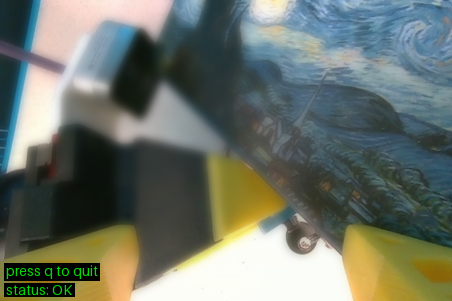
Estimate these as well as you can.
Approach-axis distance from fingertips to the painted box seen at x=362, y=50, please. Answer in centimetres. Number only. 2.2
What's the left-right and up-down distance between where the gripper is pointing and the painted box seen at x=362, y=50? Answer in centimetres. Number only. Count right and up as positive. [3.5, 5.2]
